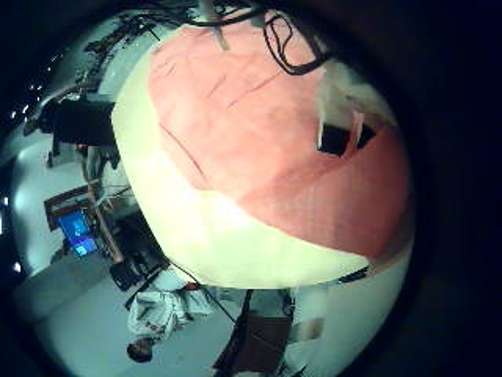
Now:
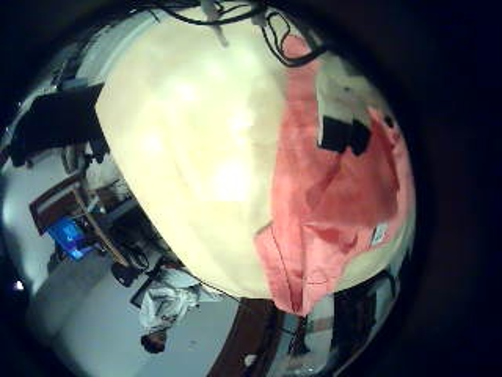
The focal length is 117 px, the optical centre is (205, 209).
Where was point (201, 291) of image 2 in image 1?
[190, 300]
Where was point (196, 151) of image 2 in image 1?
[153, 129]
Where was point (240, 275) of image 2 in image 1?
[196, 243]
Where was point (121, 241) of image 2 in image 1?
[126, 248]
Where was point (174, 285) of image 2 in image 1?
[162, 288]
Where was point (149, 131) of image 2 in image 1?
[135, 125]
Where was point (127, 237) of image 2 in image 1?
[132, 245]
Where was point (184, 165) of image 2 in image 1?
[148, 140]
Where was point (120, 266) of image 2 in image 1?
[119, 268]
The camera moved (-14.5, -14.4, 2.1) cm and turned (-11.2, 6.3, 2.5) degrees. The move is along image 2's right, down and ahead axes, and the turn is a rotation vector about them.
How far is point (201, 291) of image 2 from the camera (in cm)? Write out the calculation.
In image 1: (190, 300)
Lens distortion: too large to triangulate
Estimated depth ≈ 90.6 cm
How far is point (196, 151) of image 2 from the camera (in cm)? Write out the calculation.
In image 1: (153, 129)
Lens distortion: too large to triangulate
Estimated depth ≈ 15.8 cm
